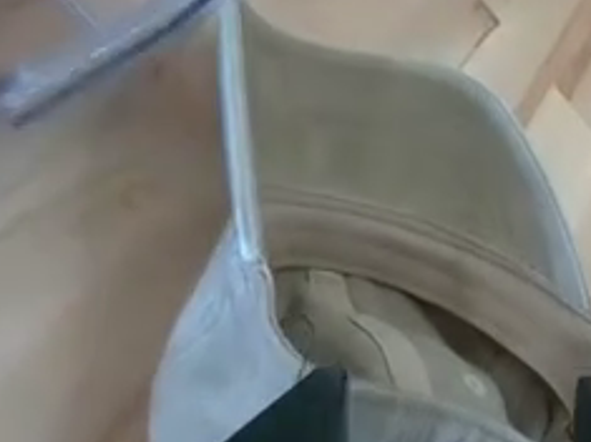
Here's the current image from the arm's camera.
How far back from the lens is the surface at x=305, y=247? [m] 0.258 m
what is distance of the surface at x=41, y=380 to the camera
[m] 0.233 m
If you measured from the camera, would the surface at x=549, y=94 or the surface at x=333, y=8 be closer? the surface at x=333, y=8
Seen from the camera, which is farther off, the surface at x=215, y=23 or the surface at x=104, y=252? the surface at x=215, y=23
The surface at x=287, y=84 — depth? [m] 0.276 m
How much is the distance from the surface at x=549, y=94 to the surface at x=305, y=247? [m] 0.250 m
